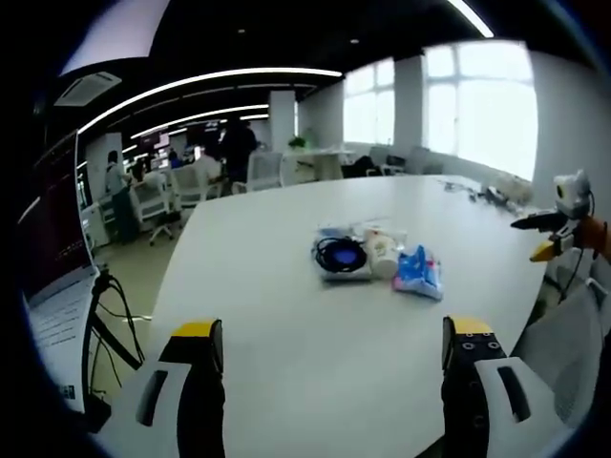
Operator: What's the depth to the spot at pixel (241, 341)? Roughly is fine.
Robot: ~27 cm
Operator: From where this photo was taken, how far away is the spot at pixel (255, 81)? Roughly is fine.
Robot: ~383 cm
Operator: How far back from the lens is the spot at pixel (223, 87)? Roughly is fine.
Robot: ~356 cm
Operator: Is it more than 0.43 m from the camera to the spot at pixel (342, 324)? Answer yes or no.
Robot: No
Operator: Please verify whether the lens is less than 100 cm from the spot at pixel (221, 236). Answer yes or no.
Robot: Yes
